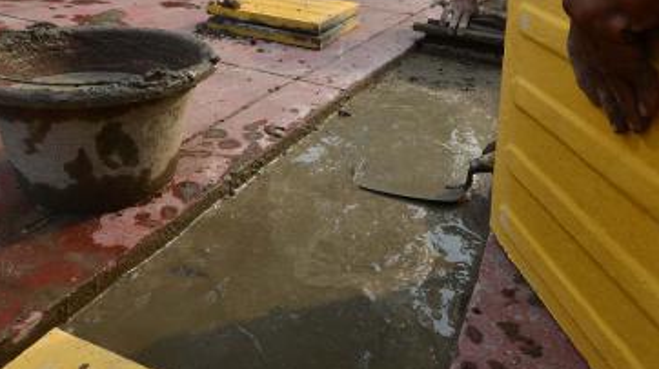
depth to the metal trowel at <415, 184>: 1.25 m
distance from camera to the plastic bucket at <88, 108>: 0.96 m
